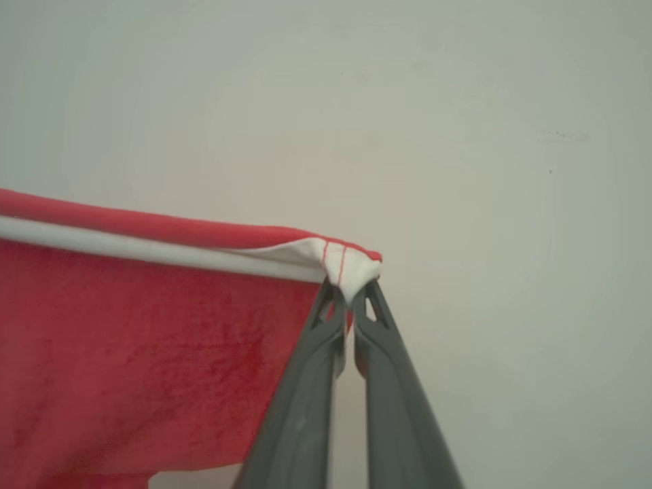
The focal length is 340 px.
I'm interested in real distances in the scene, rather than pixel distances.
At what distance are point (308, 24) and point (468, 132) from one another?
197 mm

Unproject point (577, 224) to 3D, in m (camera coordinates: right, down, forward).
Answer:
(0.246, -0.021, 0.299)

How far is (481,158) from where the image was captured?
0.326 m

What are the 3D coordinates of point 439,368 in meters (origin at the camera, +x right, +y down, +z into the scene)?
(0.117, 0.128, 0.324)

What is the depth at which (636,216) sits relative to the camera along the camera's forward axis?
29.0cm

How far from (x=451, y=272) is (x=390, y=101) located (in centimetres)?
18.9

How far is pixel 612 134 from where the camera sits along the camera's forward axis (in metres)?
0.311

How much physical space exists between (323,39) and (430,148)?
156 mm

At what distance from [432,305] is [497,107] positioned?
213mm

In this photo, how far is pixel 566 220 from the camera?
11.87 inches

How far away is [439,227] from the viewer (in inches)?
12.92

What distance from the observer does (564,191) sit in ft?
1.005

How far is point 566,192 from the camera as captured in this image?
306mm

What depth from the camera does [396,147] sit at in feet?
1.136

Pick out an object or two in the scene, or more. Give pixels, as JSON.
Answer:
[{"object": "garment", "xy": [97, 327]}]
